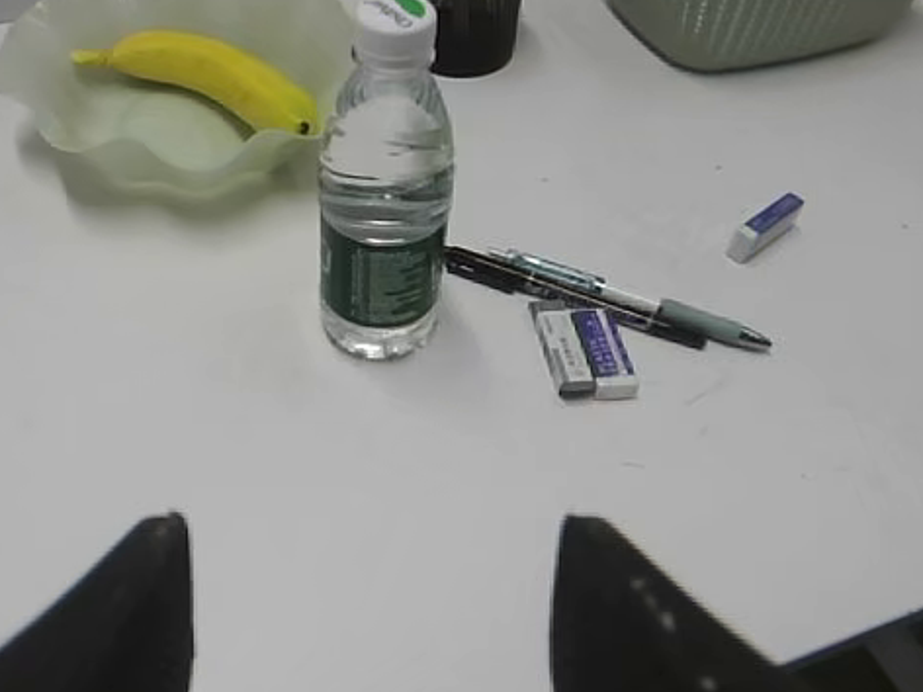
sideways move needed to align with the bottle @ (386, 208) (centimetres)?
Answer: Close to 1.1 centimetres to the right.
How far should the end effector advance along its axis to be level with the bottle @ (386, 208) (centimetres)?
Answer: Approx. 28.8 centimetres.
